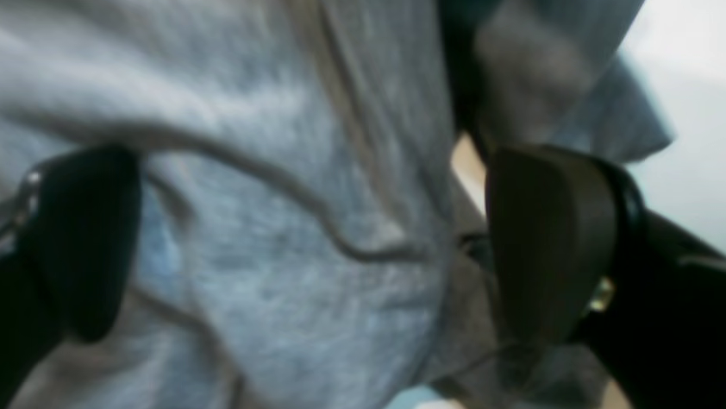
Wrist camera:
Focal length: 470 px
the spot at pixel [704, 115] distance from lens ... 7.0in
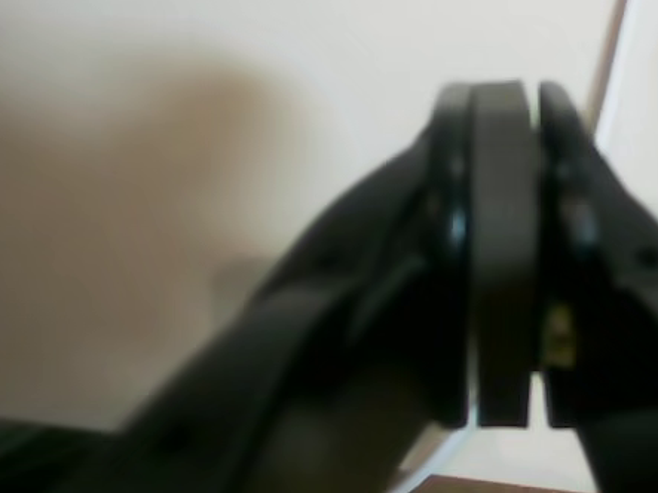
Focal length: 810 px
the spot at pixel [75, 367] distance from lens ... 10.3in
